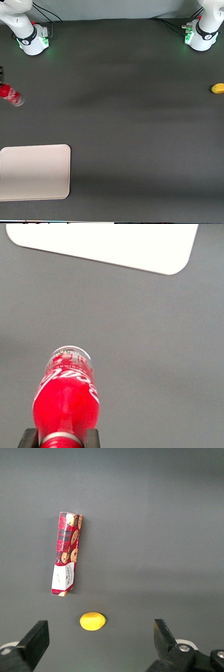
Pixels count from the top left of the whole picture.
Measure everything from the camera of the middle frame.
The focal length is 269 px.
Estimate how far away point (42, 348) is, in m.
0.613
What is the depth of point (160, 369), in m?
0.641
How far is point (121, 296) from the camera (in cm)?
58.2
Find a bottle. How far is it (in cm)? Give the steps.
Position in the image: (63, 400)
Opposite edges: (34, 423), (96, 423)
Apparent size = 96 − 34 = 62 px
Physical size ≈ 4.2 cm
Depth = focal length × physical size ÷ apparent size = 269 × 4.2 ÷ 62 = 18.2 cm
